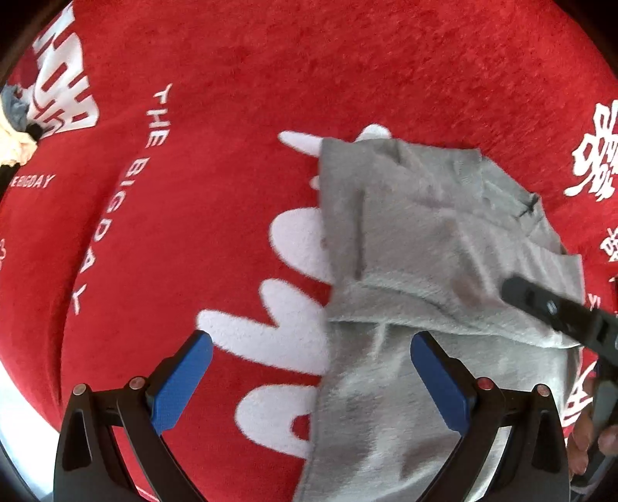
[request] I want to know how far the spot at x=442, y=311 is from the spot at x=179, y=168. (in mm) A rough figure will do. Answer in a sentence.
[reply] The real-world distance between the spot at x=442, y=311 and the spot at x=179, y=168 is approximately 262 mm.
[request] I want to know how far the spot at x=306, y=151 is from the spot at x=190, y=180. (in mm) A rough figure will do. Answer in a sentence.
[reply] The real-world distance between the spot at x=306, y=151 and the spot at x=190, y=180 is approximately 113 mm.
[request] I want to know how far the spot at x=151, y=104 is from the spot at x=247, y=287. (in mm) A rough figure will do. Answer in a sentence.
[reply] The real-world distance between the spot at x=151, y=104 and the spot at x=247, y=287 is approximately 247 mm.
